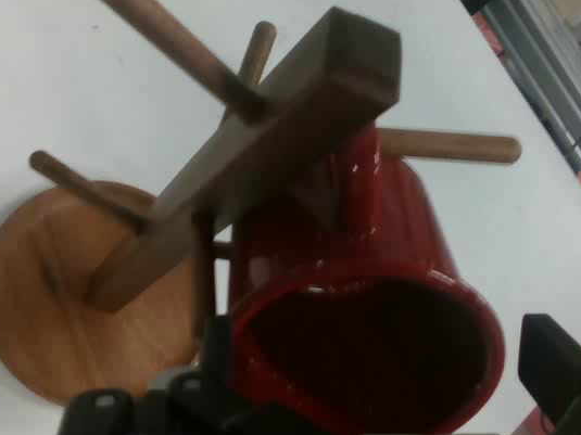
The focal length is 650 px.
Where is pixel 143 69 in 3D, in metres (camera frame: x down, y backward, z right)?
(-0.115, -0.509, -0.114)

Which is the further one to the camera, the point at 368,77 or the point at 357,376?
the point at 357,376

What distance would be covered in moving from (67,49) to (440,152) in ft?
1.180

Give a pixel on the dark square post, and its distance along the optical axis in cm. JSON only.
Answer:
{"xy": [255, 152], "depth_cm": 20.9}

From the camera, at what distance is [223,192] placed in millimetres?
240

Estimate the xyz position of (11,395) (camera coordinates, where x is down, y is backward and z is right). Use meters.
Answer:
(0.106, -0.395, -0.166)

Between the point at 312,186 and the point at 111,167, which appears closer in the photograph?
the point at 312,186

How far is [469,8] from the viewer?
79.5 cm

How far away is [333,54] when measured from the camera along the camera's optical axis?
167 mm

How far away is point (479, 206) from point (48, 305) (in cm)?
40.4

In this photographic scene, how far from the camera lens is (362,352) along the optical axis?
29.3 centimetres

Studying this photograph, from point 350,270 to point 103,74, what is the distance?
353 millimetres

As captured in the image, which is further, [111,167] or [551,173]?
[551,173]

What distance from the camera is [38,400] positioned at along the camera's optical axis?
40.1 cm

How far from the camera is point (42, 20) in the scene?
0.479 m

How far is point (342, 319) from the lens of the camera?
0.308 metres

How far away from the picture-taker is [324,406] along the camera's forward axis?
272mm

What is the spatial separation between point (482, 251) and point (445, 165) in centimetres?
8.8

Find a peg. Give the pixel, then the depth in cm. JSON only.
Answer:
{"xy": [452, 148], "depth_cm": 20.8}
